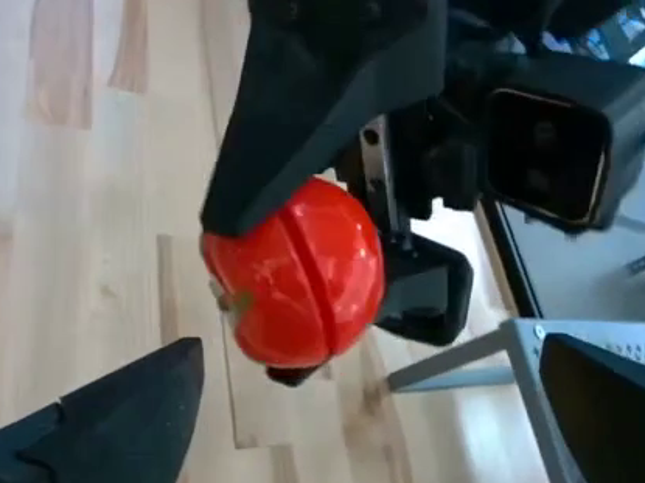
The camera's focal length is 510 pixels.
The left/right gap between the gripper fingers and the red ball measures 2 cm to the left.
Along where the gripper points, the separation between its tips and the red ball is 2 cm.
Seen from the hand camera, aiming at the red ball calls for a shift up.
